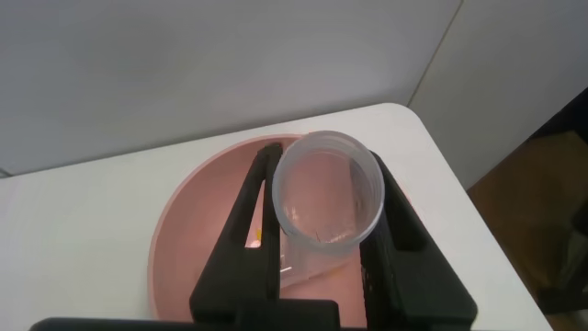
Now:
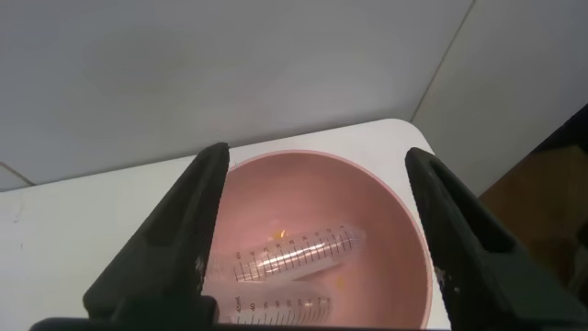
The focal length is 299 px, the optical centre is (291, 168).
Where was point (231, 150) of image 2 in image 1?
[224, 136]
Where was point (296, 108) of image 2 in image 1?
[289, 93]
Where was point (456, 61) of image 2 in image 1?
[455, 43]
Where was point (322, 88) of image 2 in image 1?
[316, 71]
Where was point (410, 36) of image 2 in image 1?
[407, 15]
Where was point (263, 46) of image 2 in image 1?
[253, 25]
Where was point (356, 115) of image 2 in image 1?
[352, 100]
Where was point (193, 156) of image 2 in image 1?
[184, 142]
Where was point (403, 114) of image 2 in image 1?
[400, 98]
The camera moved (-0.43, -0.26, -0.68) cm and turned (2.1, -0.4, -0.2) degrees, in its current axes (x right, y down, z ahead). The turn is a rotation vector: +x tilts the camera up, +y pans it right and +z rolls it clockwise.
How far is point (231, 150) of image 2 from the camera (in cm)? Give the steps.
Match in image 1: (224, 136)
Lens distortion: small
Without the rotation = (224, 136) rotated by (-2.1, 0.4, 0.2) degrees = (226, 147)
Parallax in x = 226 - 231 = -5 px, too small to triangulate
Estimated depth ~ 30.1 cm
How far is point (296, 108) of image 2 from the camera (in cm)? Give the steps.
Match in image 1: (289, 93)
Lens distortion: small
Without the rotation = (289, 93) rotated by (-2.1, 0.4, 0.2) degrees = (291, 105)
Parallax in x = 291 - 296 = -5 px, too small to triangulate
Estimated depth ~ 28.6 cm
